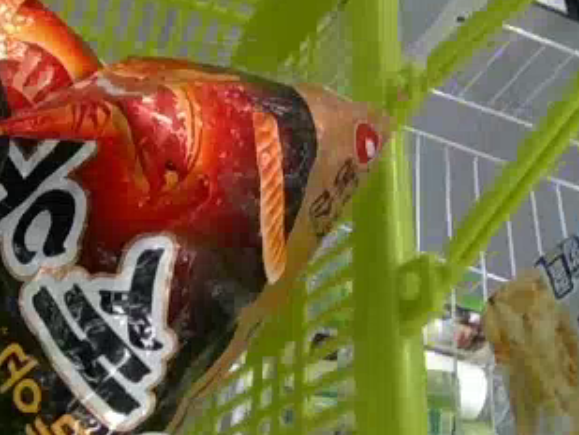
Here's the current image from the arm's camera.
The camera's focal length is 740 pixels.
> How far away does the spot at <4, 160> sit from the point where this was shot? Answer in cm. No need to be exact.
17cm
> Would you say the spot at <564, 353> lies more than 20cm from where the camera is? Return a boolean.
True
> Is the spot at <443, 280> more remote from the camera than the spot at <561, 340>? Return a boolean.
False
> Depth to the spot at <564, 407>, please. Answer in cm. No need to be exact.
42cm
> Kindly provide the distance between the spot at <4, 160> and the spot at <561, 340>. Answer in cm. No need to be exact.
35cm
